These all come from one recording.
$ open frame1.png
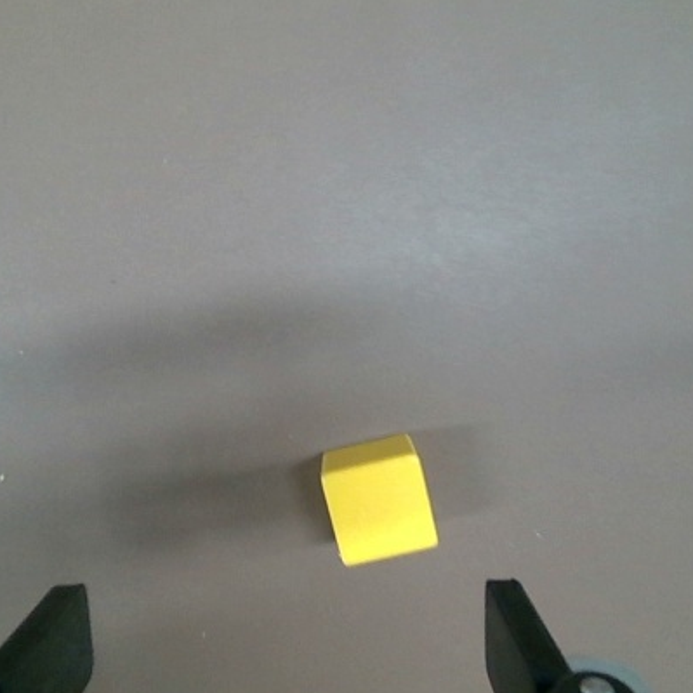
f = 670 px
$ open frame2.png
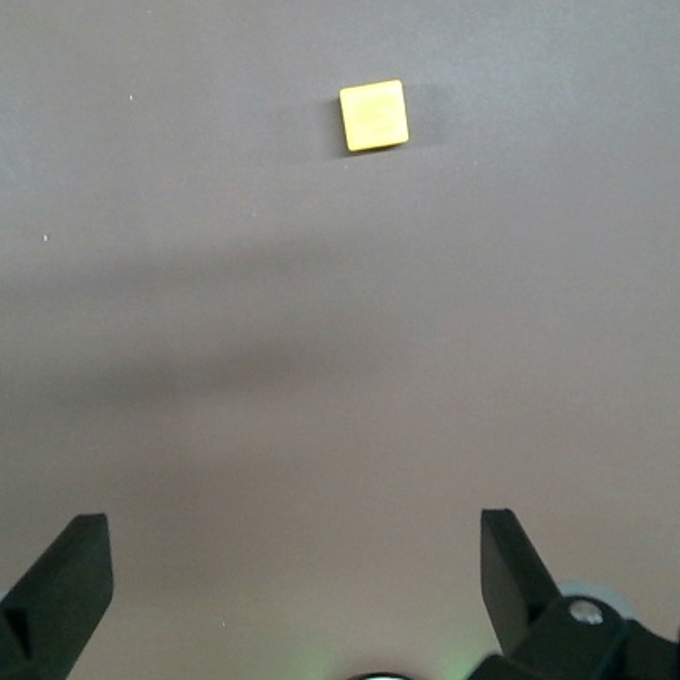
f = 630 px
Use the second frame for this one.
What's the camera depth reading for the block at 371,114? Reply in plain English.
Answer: Along the camera's viewing axis, the block at 371,114 is 514 mm out.
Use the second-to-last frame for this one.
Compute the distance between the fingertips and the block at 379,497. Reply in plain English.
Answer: Distance from the claw tips to the block at 379,497 is estimated at 183 mm.
